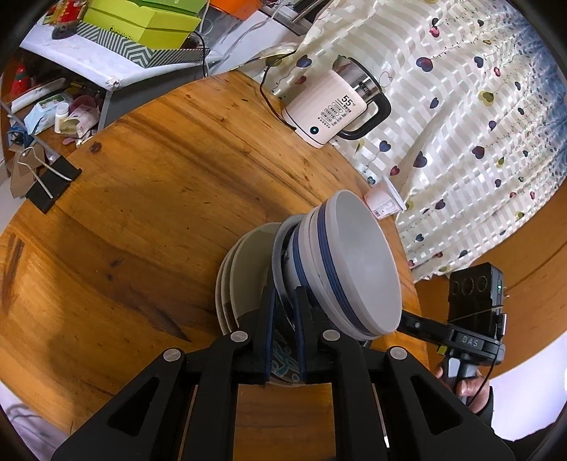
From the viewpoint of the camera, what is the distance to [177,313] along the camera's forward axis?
0.442 ft

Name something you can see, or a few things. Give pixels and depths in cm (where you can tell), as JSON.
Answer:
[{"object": "heart-patterned curtain", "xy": [460, 124]}, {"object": "small white cup", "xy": [384, 202], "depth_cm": 54.0}, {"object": "binder clip", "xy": [49, 181]}, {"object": "white electric kettle", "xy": [329, 110], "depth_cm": 43.1}, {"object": "round wooden table", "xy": [141, 212], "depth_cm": 14.9}, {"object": "patterned dark-rimmed plate", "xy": [281, 358], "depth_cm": 13.7}]

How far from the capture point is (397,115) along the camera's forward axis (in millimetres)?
590

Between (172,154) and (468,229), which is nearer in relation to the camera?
(172,154)

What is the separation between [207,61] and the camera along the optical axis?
0.42 meters

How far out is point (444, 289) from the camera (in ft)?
3.14

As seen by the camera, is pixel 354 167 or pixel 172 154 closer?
pixel 172 154

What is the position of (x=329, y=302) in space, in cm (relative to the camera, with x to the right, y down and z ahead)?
(2.7, 3.6, 11.6)

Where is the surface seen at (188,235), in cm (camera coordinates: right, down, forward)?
(-7.8, -0.2, 17.2)

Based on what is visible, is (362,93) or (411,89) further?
(411,89)

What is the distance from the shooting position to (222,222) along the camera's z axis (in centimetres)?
20.3

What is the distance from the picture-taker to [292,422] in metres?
0.14

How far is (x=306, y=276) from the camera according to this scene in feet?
0.41

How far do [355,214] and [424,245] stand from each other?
1.11 meters

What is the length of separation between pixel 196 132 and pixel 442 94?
799 millimetres

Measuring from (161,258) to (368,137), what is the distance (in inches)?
29.91

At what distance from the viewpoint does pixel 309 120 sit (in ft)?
1.50

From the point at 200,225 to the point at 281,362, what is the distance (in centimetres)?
13.1
